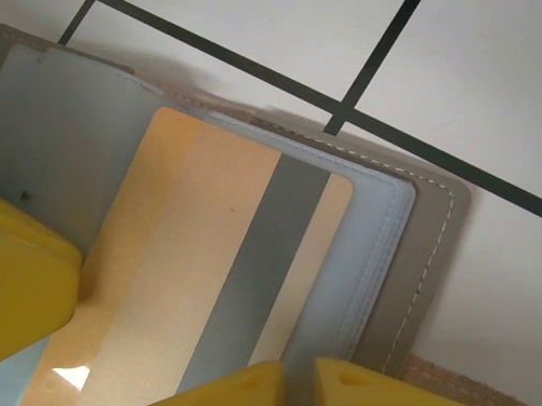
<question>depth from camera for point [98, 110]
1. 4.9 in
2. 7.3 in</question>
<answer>1.</answer>
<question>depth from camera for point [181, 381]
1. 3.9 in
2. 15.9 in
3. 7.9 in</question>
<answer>1.</answer>
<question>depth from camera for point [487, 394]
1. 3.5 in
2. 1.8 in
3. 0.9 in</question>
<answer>1.</answer>
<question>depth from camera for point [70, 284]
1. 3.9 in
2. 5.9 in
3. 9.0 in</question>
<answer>1.</answer>
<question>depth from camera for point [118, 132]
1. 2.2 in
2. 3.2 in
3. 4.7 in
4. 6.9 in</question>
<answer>3.</answer>
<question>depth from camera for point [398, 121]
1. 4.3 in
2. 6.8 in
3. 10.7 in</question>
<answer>1.</answer>
